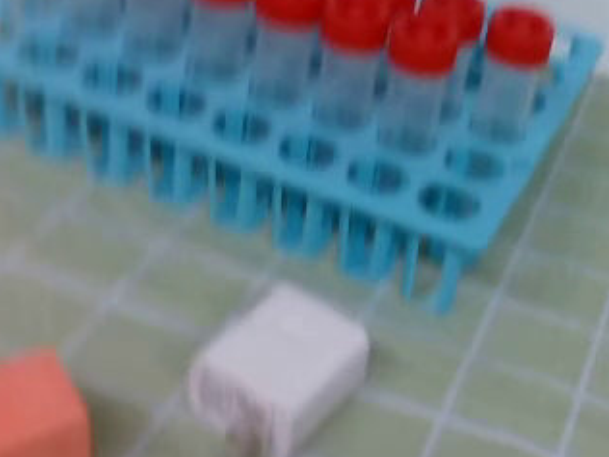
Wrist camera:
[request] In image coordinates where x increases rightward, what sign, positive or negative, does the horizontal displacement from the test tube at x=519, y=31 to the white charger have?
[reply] Negative
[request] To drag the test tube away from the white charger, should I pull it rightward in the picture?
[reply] Yes
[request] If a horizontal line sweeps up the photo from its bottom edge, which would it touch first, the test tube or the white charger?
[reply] The white charger
